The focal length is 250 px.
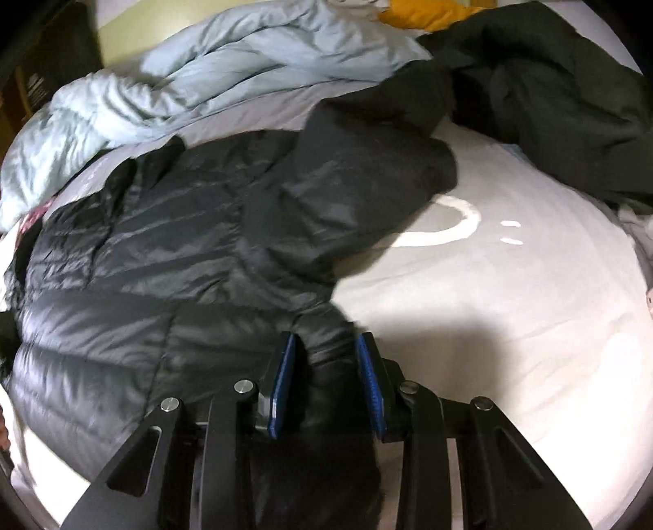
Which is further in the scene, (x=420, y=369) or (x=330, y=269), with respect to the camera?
(x=330, y=269)

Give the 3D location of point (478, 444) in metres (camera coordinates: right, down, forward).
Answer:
(0.044, 0.049, 0.050)

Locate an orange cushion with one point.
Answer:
(424, 12)

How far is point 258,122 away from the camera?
35.5 cm

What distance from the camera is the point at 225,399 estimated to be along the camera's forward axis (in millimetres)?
70

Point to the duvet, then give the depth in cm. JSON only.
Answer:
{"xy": [229, 69], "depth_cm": 38.3}

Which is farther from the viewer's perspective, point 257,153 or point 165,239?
point 257,153

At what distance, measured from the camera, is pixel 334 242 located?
0.14 meters

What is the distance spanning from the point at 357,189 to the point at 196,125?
455 millimetres

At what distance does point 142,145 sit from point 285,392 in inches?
25.75

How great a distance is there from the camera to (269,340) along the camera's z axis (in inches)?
5.07

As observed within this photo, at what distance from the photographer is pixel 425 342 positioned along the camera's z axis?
137mm

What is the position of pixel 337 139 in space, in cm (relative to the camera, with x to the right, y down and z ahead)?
(0.9, -9.7, 16.0)

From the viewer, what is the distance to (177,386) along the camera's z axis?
0.12m

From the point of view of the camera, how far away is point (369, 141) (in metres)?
0.16

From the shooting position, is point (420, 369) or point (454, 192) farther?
point (454, 192)

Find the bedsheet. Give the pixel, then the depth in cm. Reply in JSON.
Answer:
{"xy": [489, 309], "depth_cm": 13.9}

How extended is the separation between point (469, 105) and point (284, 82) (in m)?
0.40

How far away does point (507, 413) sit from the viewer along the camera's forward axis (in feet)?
0.33

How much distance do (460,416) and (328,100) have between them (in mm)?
243
